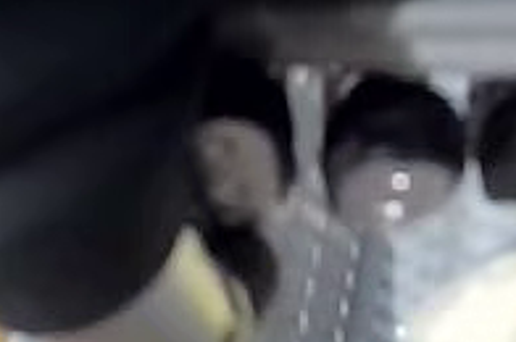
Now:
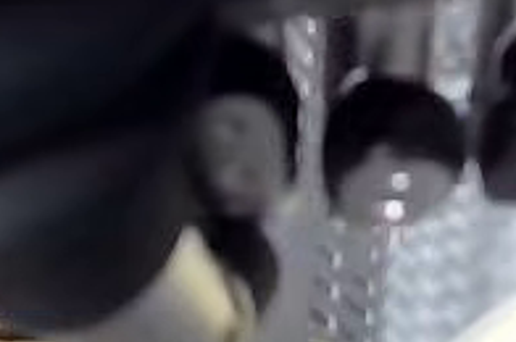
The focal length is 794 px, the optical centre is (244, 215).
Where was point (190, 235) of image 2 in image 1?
on the gripper
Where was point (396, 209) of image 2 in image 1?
on the gripper
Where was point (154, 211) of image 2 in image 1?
on the gripper
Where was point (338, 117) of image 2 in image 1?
on the gripper
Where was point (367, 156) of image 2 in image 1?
on the gripper
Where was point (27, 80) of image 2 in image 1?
on the gripper
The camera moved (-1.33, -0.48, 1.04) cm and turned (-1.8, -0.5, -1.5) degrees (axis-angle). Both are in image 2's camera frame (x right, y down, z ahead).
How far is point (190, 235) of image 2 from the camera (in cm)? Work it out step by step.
Same point in image 1: it moves with the camera, so can't triangulate
Depth ≈ 8.7 cm
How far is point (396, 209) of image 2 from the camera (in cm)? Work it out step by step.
Same point in image 1: it moves with the camera, so can't triangulate
Depth ≈ 10.4 cm
